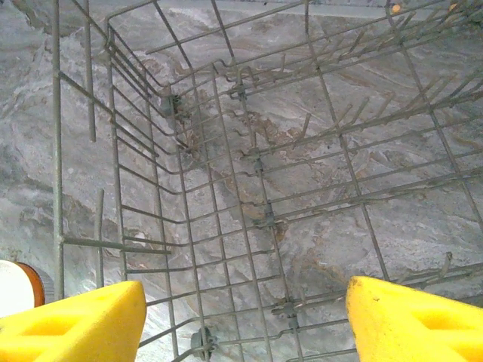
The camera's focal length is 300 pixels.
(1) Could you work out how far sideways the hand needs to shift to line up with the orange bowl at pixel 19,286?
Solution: left: 27.9 centimeters
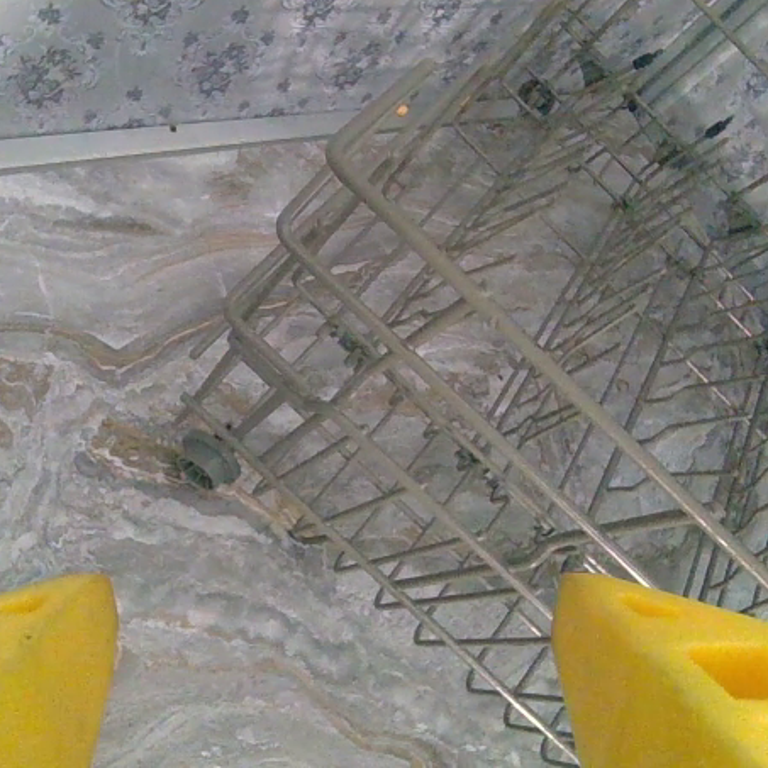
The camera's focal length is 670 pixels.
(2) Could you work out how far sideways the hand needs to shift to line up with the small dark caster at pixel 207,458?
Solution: left: 6.5 centimeters
